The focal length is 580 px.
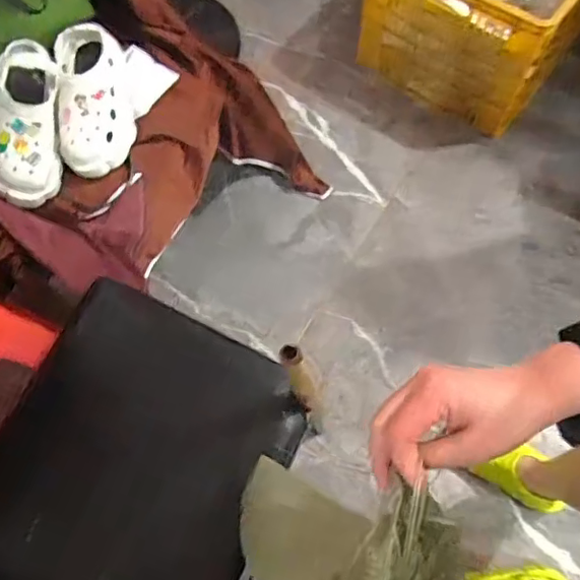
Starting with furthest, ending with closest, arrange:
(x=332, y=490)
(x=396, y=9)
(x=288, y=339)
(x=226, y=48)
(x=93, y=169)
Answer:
(x=226, y=48) > (x=396, y=9) > (x=288, y=339) > (x=332, y=490) > (x=93, y=169)

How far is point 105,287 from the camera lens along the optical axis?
99.2 centimetres

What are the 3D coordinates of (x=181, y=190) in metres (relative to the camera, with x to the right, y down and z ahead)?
(-0.228, -0.209, 1.213)

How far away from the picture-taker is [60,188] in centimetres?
108.2

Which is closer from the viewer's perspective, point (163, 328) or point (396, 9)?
point (163, 328)

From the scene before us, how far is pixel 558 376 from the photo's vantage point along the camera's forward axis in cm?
39.5

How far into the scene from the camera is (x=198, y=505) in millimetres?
1015

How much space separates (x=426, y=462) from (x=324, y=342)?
1.016 m

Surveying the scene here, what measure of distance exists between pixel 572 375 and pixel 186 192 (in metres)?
0.964

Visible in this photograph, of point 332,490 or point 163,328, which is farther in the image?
point 332,490

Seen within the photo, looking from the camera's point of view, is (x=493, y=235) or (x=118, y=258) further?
(x=493, y=235)

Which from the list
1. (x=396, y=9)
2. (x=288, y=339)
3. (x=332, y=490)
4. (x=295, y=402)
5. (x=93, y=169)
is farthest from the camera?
(x=396, y=9)

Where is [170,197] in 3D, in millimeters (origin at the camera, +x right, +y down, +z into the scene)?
(-251, -194, 1210)

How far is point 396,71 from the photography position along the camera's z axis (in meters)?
1.779

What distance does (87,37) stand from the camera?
3.520ft

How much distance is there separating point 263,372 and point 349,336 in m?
0.514

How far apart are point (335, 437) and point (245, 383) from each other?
437mm

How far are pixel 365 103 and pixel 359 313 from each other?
71.7cm

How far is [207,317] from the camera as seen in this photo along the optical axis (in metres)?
1.485

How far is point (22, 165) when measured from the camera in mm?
1027

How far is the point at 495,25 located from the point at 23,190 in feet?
3.790

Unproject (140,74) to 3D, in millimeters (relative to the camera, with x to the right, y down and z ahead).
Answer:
(-294, -423, 1135)

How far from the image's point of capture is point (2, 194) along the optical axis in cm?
102.4
